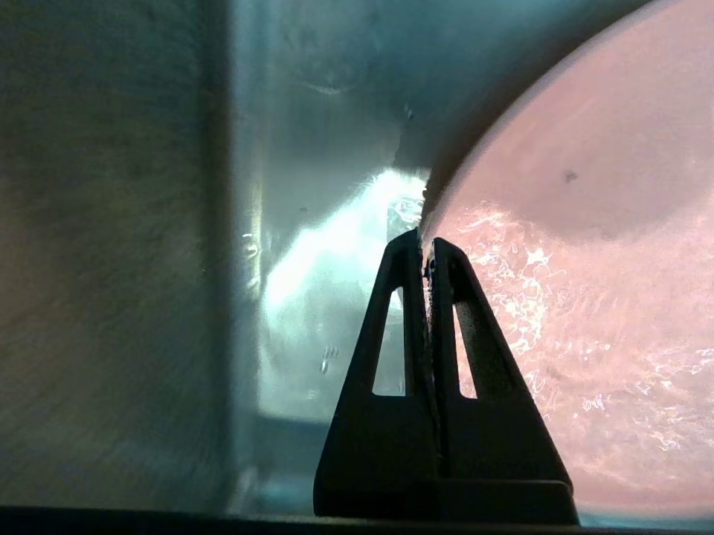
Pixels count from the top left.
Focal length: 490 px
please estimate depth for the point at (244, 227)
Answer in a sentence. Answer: The z-distance from the camera to the point at (244, 227) is 162 millimetres.
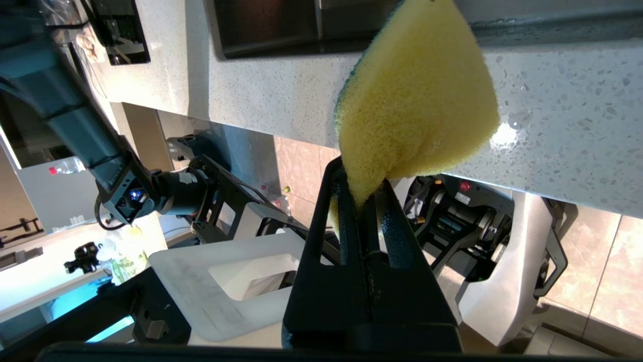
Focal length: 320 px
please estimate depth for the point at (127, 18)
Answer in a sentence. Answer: The z-distance from the camera to the point at (127, 18) is 879 millimetres.
